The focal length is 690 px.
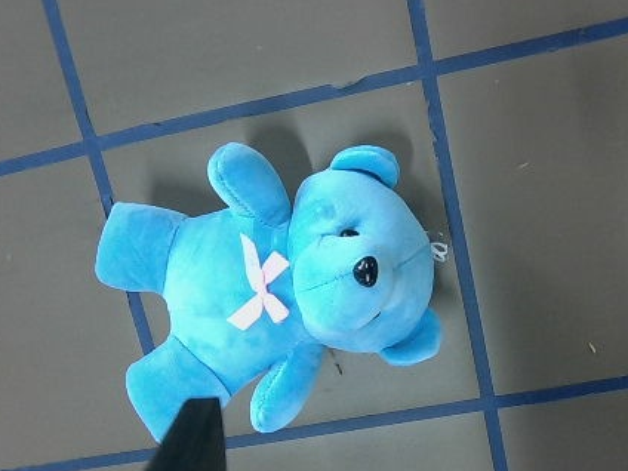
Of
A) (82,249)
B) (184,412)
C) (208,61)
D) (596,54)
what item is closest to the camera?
(184,412)

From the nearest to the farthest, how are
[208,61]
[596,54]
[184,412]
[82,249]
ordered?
[184,412] < [596,54] < [208,61] < [82,249]

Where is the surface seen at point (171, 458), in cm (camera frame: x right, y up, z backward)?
(-2.5, -3.9, -12.1)

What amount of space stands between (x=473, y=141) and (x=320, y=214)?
0.117 metres

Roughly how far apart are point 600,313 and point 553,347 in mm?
39

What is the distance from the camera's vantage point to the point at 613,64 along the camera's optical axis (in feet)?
1.384

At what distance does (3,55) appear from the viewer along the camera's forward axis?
1.630 ft

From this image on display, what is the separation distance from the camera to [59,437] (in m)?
0.530

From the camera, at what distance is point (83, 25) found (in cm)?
48.3

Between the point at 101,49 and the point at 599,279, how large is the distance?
37.0cm

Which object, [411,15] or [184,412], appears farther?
[411,15]

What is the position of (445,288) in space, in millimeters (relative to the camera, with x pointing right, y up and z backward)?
(89, -36, -460)

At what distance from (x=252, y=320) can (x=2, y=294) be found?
212 millimetres

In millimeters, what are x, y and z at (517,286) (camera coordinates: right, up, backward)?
(137, -34, -451)

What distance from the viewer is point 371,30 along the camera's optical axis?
1.465ft

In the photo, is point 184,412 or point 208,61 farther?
point 208,61

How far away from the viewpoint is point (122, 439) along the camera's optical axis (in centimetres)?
52.1

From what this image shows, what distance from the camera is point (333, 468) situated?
0.493 metres

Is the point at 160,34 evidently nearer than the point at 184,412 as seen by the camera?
No

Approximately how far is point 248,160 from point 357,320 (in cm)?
11.6

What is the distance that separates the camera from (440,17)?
1.435ft

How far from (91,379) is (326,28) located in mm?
304

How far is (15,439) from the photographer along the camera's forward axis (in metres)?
0.538
